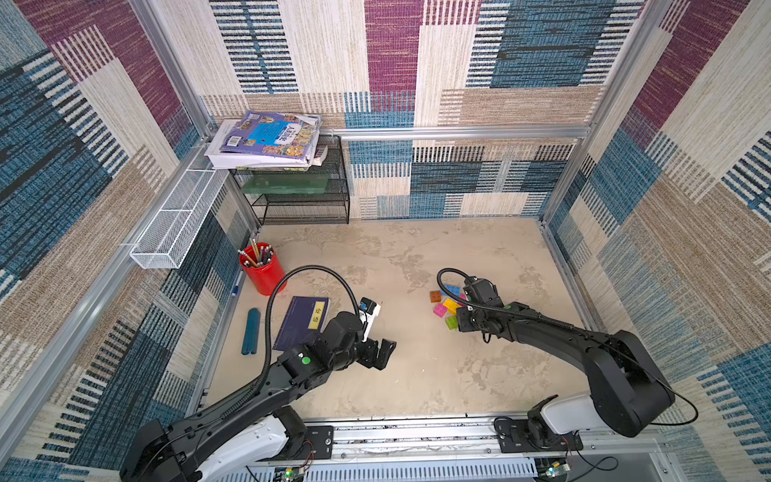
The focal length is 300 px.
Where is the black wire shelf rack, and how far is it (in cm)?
(319, 192), 96.2 cm
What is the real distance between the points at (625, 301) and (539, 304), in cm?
22.3
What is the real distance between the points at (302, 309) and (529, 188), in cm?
94.1
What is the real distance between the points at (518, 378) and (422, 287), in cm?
38.7
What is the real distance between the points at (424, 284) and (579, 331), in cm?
56.0
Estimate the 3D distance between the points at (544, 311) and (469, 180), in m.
0.525
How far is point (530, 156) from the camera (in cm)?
106.4
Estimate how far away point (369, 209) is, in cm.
123.2
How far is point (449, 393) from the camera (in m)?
0.826
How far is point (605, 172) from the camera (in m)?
0.929
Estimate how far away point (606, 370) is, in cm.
44.2
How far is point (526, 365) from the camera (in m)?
0.868
